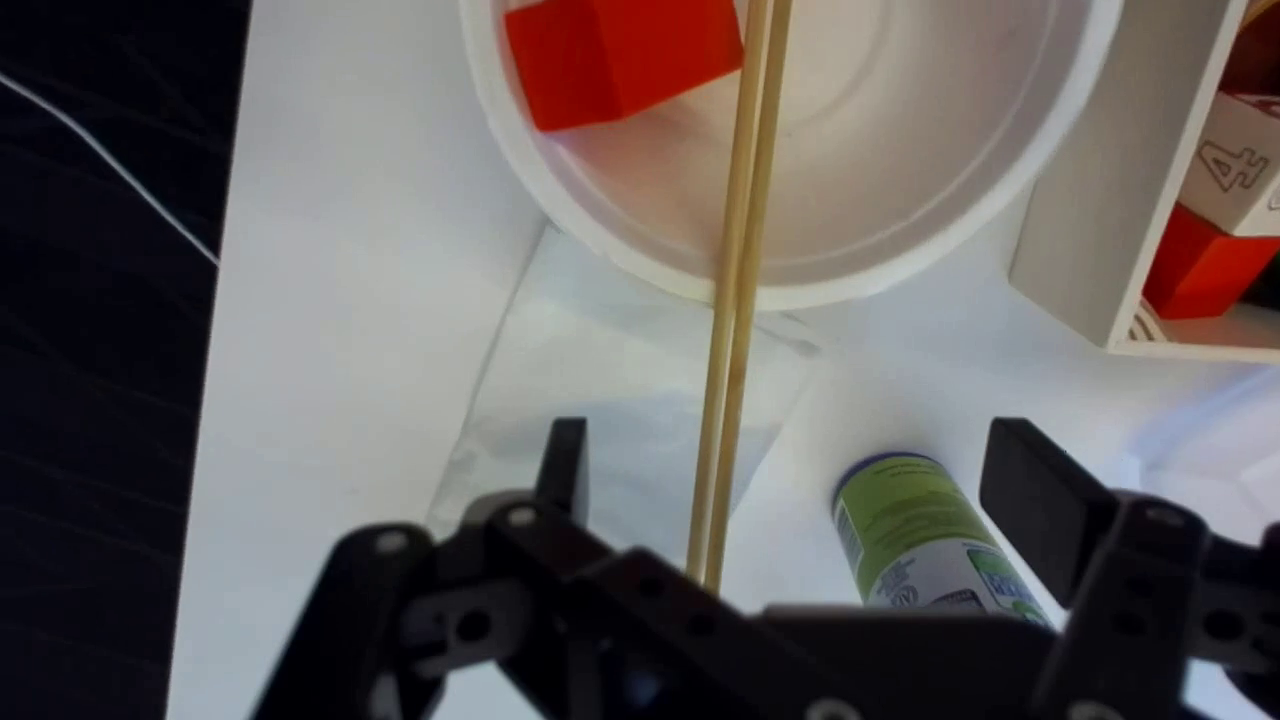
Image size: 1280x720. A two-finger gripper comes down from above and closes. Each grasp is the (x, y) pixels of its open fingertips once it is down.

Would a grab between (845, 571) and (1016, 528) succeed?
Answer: Yes

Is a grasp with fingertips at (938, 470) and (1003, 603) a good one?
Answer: Yes

